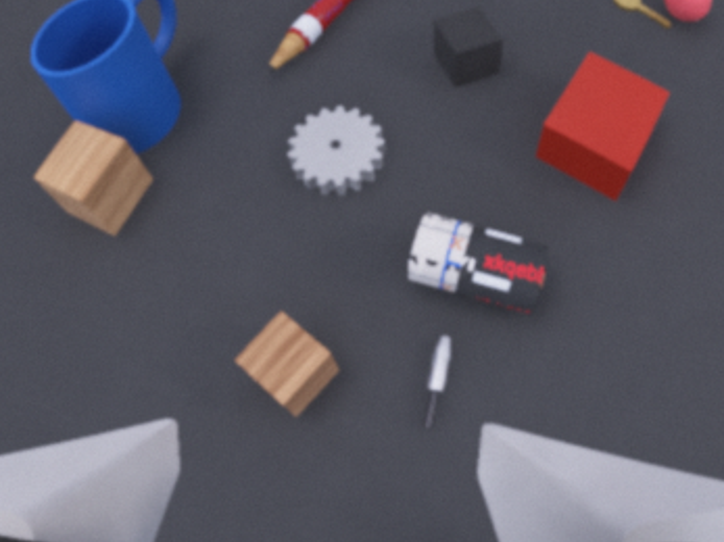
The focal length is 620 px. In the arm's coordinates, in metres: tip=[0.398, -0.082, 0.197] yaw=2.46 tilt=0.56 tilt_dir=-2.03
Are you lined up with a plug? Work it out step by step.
Plug: at (437, 378)
Spot straight below the gripper: (370, 486)
Gap right in the picture ~ 0.031 m
Gap up in the picture ~ 0.049 m
Picture right, in the arm's axes = (cos(yaw), sin(yaw)) = (cos(2.46), sin(2.46)) = (-0.777, 0.630)
Picture up, in the arm's axes = (-sin(yaw), cos(yaw)) = (-0.630, -0.777)
Move = gap right * picture right + gap up * picture up = 0.031 * (-0.777, 0.630) + 0.049 * (-0.630, -0.777) = (-0.055, -0.019) m
New position = tip + move = (0.398, -0.082) + (-0.055, -0.019) = (0.343, -0.101) m
Distance to move = sqrt((-0.055)**2 + (-0.019)**2) = 0.058 m
Lined up (within 0.02 m)? 0.058 >= 0.02, so no
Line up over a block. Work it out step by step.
Block: at (288, 363)
Spot straight below the gripper: (370, 486)
Gap right in the picture ~ -0.034 m
Gap up in the picture ~ 0.051 m
Picture right, in the arm's axes = (cos(yaw), sin(yaw)) = (cos(2.46), sin(2.46)) = (-0.777, 0.630)
Picture up, in the arm's axes = (-sin(yaw), cos(yaw)) = (-0.630, -0.777)
Move = gap right * picture right + gap up * picture up = -0.034 * (-0.777, 0.630) + 0.051 * (-0.630, -0.777) = (-0.006, -0.061) m
New position = tip + move = (0.398, -0.082) + (-0.006, -0.061) = (0.392, -0.143) m
Distance to move = sqrt((-0.006)**2 + (-0.061)**2) = 0.061 m
Lined up before moving (within 0.02 m)? 0.061 >= 0.02, so no
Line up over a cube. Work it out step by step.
Cube: at (94, 176)
Spot straight below the gripper: (370, 486)
Gap right in the picture ~ -0.141 m
Gap up in the picture ~ 0.151 m
Picture right, in the arm's axes = (cos(yaw), sin(yaw)) = (cos(2.46), sin(2.46)) = (-0.777, 0.630)
Picture up, in the arm's axes = (-sin(yaw), cos(yaw)) = (-0.630, -0.777)
Move = gap right * picture right + gap up * picture up = -0.141 * (-0.777, 0.630) + 0.151 * (-0.630, -0.777) = (0.014, -0.206) m
New position = tip + move = (0.398, -0.082) + (0.014, -0.206) = (0.412, -0.288) m
Distance to move = sqrt(0.014**2 + (-0.206)**2) = 0.206 m
Lined up before moving (within 0.02 m)? 0.206 >= 0.02, so no
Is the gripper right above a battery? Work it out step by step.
Battery: at (478, 263)
Spot straight below the gripper: (370, 486)
Gap right in the picture ~ 0.052 m
Gap up in the picture ~ 0.095 m
Picture right, in the arm's axes = (cos(yaw), sin(yaw)) = (cos(2.46), sin(2.46)) = (-0.777, 0.630)
Picture up, in the arm's axes = (-sin(yaw), cos(yaw)) = (-0.630, -0.777)
Move = gap right * picture right + gap up * picture up = 0.052 * (-0.777, 0.630) + 0.095 * (-0.630, -0.777) = (-0.100, -0.041) m
New position = tip + move = (0.398, -0.082) + (-0.100, -0.041) = (0.298, -0.123) m
Distance to move = sqrt((-0.100)**2 + (-0.041)**2) = 0.108 m
Lined up (within 0.02 m)? 0.108 >= 0.02, so no
